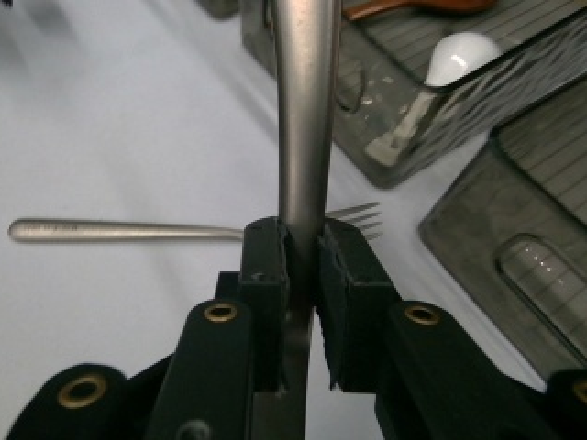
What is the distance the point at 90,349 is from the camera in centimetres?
17.5

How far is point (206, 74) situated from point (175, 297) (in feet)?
0.496

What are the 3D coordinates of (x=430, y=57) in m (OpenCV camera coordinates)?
(0.092, -0.110, 0.277)

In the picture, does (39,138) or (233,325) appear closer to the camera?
(233,325)

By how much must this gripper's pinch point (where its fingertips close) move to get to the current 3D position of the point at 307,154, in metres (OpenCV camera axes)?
(0.004, -0.023, -0.027)

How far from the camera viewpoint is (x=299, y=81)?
8.2 cm

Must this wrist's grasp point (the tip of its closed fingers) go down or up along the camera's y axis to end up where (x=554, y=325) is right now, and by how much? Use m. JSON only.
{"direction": "down", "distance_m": 0.033}

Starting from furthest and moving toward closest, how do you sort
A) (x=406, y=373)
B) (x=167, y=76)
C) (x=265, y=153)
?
(x=167, y=76) → (x=265, y=153) → (x=406, y=373)

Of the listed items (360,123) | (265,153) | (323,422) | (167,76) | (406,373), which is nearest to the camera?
(406,373)

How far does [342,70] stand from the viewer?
7.73 inches

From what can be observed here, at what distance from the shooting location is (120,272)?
0.193m

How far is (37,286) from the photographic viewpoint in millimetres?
186

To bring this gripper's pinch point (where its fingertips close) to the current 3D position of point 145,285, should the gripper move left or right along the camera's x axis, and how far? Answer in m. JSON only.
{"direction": "left", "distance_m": 0.072}

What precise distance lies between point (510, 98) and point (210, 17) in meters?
0.204

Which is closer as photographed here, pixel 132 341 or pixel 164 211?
pixel 132 341

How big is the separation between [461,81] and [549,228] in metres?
0.064

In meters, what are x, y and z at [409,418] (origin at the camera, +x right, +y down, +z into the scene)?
(0.018, 0.030, 0.062)

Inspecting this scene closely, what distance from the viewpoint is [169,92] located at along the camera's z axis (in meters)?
0.249

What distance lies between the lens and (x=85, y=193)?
0.695 feet

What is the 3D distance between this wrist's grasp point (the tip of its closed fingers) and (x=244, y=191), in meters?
0.112

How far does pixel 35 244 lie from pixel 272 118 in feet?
0.495

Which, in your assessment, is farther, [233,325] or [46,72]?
[46,72]

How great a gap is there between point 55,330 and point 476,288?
0.647 feet

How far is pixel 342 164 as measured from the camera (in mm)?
231

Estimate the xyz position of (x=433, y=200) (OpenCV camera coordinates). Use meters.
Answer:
(0.076, -0.011, 0.224)

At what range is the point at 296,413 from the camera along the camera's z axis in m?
0.094
